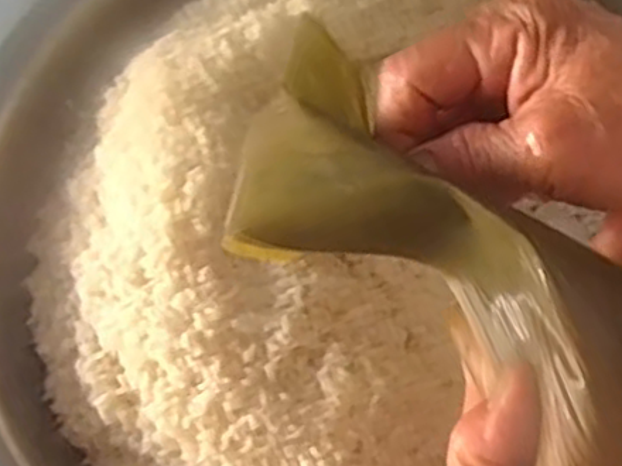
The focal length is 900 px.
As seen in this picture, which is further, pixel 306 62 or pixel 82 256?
pixel 82 256

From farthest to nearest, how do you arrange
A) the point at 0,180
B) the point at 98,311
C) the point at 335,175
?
the point at 0,180, the point at 98,311, the point at 335,175

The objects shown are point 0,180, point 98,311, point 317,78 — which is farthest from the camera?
point 0,180

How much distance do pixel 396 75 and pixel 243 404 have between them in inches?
5.46

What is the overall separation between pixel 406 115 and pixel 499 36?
36 mm

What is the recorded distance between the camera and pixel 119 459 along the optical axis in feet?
1.23

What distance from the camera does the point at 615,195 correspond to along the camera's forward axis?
24.7 cm

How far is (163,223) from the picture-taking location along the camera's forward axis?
0.36 m

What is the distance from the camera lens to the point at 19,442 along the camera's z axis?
376 millimetres

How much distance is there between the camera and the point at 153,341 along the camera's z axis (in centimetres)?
35.4

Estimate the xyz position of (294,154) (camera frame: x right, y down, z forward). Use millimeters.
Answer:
(-3, -22, 264)

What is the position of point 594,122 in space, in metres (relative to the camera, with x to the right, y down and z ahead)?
(0.077, -0.031, 0.238)

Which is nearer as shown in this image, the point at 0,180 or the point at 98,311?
the point at 98,311

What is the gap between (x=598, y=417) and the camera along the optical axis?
0.21 m

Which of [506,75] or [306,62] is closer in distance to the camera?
[506,75]

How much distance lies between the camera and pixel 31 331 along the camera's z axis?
420mm

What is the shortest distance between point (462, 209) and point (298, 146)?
0.05m

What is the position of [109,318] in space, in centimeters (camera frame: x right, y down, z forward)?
(-7.4, 3.4, 37.4)

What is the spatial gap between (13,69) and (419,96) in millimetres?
256

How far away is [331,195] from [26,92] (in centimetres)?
25.6

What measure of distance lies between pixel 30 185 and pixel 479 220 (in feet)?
0.88

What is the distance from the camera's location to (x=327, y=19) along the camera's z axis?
42.5cm

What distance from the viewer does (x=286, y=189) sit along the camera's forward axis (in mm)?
255
